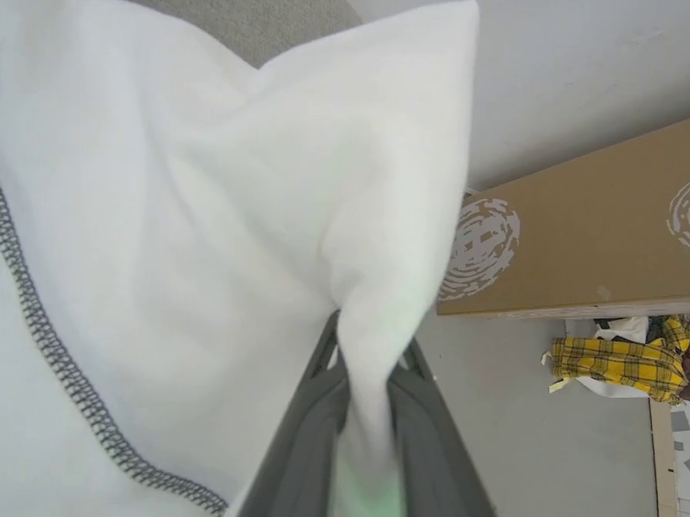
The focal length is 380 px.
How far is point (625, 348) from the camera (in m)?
0.841
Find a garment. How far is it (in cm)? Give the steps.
Pixel: (641, 366)
Edge pixels: (551, 346), (680, 359)
Size in the image = √((680 − 551)² + (359 − 346)²) = 130 px
Physical size ≈ 29.4 cm
Distance = focal length × physical size ÷ size in the image = 380 × 29.4 ÷ 130 = 85.9 cm
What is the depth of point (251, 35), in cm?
22.8
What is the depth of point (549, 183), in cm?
65.3
